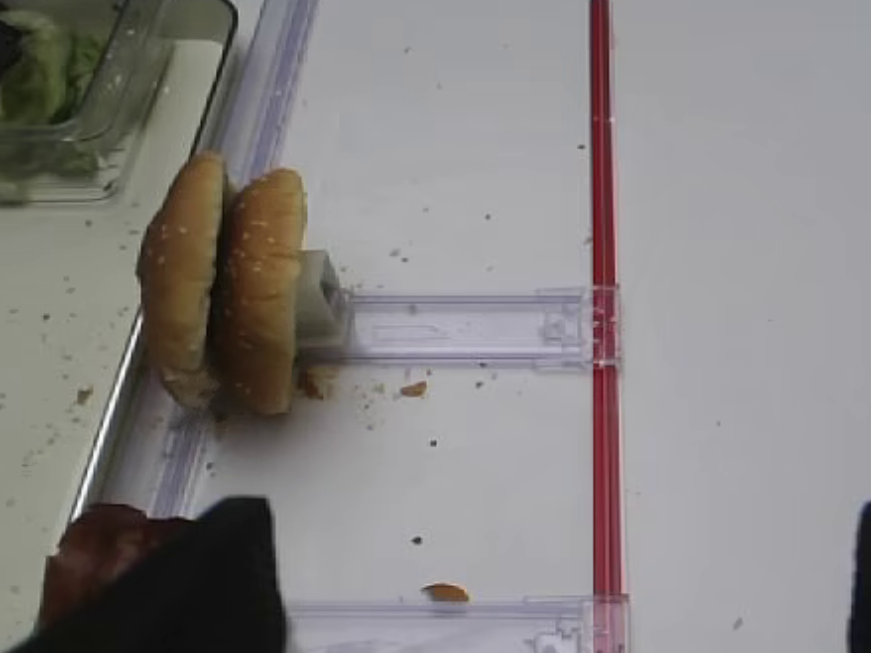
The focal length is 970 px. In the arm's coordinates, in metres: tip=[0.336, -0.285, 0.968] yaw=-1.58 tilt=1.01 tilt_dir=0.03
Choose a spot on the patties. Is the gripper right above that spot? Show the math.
Patties: pixel (108, 554)
Where the gripper would land: below the image
Error right in the image ≈ -0.146 m
Error up in the image ≈ 0.067 m
Image right, in the arm's axes = (cos(yaw), sin(yaw)) = (cos(-1.58), sin(-1.58)) = (-0.009, -1.000)
Image up, in the arm's axes = (-sin(yaw), cos(yaw)) = (1.000, -0.009)
Move = error right · image right + error up · image up = -0.146 · (-0.009, -1.000) + 0.067 · (1.000, -0.009) = (0.068, 0.145) m
New position = tip + move = (0.336, -0.285) + (0.068, 0.145) = (0.404, -0.140) m
Length of the move = √(0.068² + 0.145²) = 0.160 m
Lined up (within 0.02 m)? 0.160 ≥ 0.02, so no
